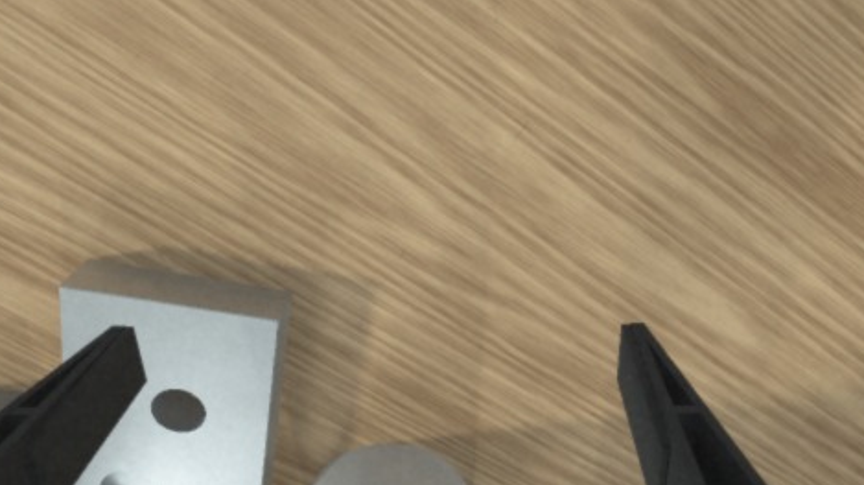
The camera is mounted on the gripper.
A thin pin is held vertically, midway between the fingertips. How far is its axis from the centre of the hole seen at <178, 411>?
14.1 cm.
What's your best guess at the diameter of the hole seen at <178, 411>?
2.2 cm.
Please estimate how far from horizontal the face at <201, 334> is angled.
0 deg.
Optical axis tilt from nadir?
26 deg.
